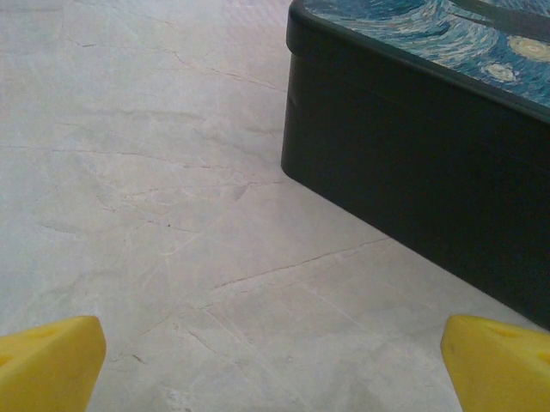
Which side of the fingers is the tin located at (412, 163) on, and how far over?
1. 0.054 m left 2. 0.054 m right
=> 2
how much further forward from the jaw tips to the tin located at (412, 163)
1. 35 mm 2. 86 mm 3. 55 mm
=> 3
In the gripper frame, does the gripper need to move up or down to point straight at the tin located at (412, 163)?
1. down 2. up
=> 2
